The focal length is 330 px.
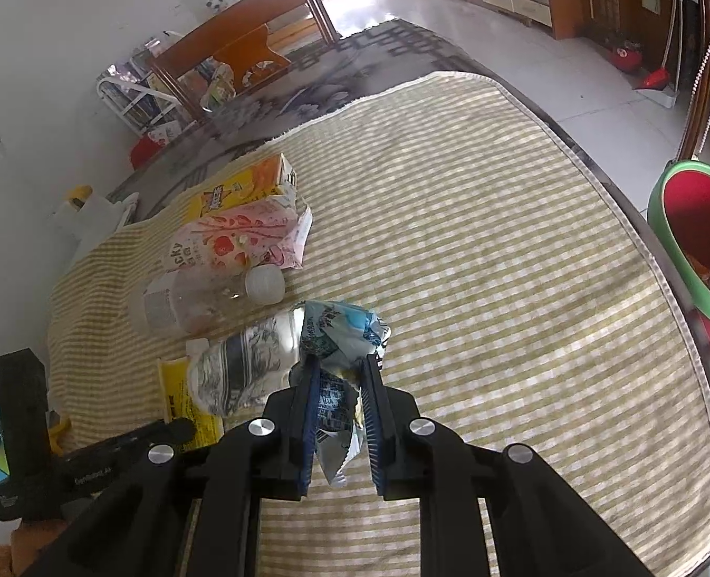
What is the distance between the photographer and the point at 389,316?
0.227 meters

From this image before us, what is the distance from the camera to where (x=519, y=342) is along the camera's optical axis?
184 mm

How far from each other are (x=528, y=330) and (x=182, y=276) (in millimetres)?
273

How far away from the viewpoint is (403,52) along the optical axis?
0.412 m

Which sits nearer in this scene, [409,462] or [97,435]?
[409,462]

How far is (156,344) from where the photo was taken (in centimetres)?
31.1

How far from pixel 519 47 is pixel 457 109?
212.4 cm

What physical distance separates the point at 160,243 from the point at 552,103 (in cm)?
173.7

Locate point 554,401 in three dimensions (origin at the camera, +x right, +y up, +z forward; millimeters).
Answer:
(120, -67, 159)

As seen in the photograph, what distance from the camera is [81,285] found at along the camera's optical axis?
0.400m

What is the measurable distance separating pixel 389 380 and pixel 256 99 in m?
0.563

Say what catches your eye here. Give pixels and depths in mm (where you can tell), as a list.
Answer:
- crumpled blue-and-white wrapper (336,337): 123 mm
- clear plastic bottle (199,297)
- crushed cup (242,365)
- orange-yellow box (242,187): 316 mm
- pink strawberry carton (242,240): 268 mm

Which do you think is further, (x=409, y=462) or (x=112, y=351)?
(x=112, y=351)

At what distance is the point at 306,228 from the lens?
10.71 inches

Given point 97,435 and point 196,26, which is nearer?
point 97,435

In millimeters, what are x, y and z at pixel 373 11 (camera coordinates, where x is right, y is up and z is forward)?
(265, 3172, 2707)

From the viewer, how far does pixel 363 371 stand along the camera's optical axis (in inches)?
4.43

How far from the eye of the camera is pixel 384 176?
0.290m
